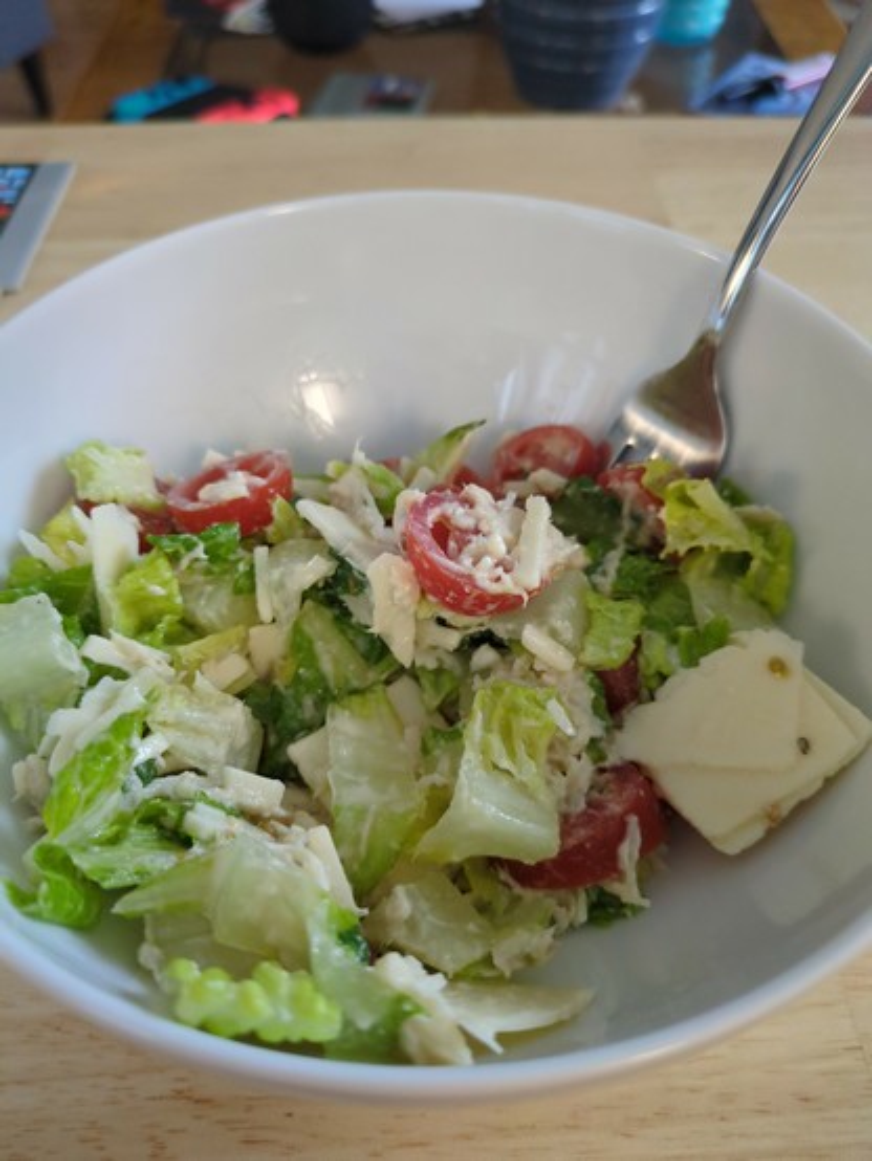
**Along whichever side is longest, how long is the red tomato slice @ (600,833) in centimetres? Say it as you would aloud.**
three centimetres

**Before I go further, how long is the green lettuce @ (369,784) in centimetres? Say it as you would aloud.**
four centimetres

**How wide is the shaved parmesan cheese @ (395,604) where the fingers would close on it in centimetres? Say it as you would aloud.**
one centimetre

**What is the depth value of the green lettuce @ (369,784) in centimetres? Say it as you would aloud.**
thirty-four centimetres

